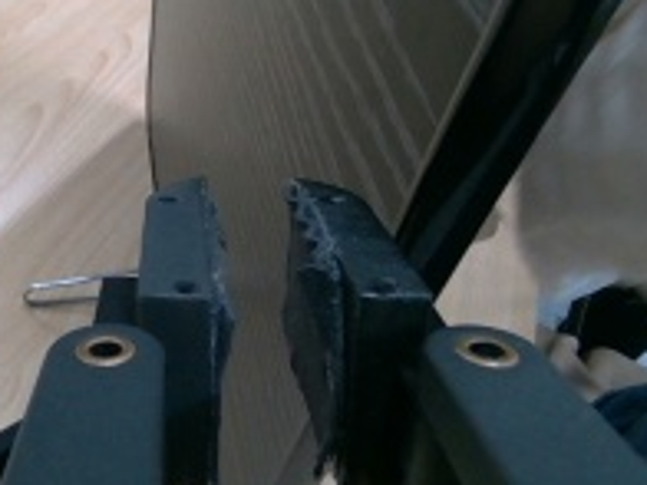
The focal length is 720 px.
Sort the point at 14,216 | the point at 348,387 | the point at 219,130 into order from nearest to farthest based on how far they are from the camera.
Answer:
the point at 348,387 → the point at 219,130 → the point at 14,216

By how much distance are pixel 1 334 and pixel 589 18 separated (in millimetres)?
289

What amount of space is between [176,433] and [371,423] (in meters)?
0.023

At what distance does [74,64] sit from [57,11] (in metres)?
0.056

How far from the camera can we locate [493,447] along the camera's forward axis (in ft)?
0.213

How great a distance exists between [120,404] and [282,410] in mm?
114

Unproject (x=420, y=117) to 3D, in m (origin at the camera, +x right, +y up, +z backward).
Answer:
(0.011, 0.015, -0.091)

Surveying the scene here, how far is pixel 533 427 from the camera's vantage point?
0.068 meters

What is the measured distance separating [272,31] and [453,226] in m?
0.106

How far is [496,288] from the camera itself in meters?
0.538

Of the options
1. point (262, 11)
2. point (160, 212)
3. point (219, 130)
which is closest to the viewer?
point (160, 212)

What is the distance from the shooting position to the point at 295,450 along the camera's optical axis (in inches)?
6.78

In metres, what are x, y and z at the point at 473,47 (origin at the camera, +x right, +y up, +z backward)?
(0.015, 0.021, -0.080)

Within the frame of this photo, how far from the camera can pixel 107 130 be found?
0.423m

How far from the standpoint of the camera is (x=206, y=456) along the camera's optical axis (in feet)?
0.279

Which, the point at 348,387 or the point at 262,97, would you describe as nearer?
the point at 348,387

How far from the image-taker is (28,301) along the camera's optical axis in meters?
0.319

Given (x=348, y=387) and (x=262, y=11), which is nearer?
(x=348, y=387)

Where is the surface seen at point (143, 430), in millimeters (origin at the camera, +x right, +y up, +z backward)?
(-16, -17, -63)

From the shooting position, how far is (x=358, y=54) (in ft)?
0.371

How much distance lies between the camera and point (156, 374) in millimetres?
72
